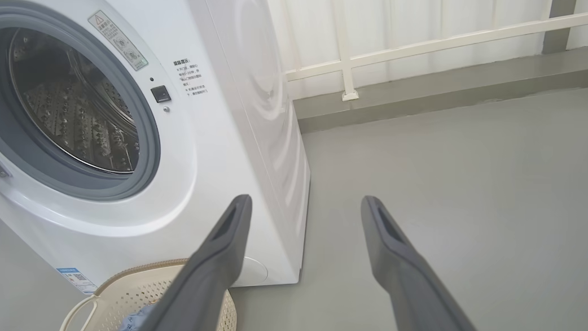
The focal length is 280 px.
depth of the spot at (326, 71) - 124.4 cm
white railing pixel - (444, 40)
